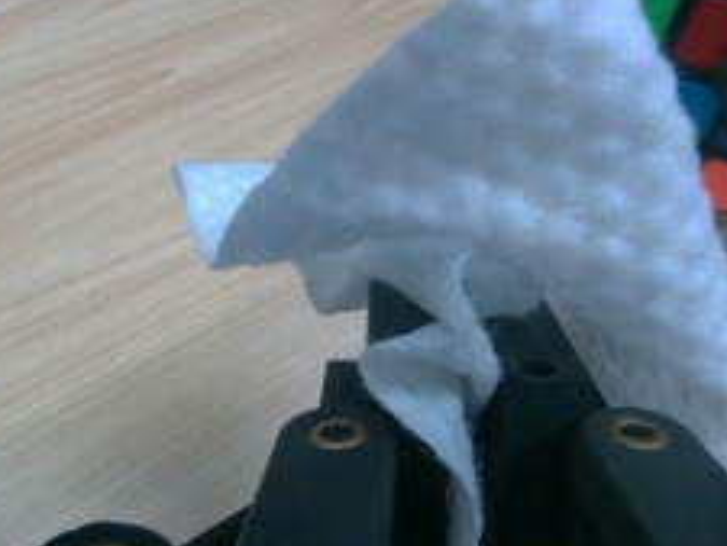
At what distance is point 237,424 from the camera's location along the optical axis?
0.17m

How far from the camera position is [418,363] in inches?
3.18

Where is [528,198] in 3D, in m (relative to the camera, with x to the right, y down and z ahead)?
(0.017, -0.008, 0.074)

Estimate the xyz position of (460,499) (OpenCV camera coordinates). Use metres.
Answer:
(0.011, 0.025, 0.078)

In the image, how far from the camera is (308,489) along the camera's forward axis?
63mm

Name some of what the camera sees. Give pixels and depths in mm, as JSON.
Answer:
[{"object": "white textured wet wipe", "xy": [537, 169], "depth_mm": 72}]

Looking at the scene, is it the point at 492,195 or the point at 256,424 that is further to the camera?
the point at 256,424

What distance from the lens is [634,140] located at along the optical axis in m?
0.07

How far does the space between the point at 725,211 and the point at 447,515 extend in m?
0.14

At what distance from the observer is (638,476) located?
6.3cm

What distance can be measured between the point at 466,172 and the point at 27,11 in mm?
257

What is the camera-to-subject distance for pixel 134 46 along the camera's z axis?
0.27m

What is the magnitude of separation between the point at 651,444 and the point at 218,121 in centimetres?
20.1

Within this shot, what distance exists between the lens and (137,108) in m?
0.24

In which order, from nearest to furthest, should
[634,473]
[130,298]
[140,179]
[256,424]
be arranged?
[634,473] < [256,424] < [130,298] < [140,179]

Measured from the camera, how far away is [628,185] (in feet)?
0.23

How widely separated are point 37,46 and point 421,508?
0.802 ft

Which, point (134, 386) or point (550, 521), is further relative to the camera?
point (134, 386)
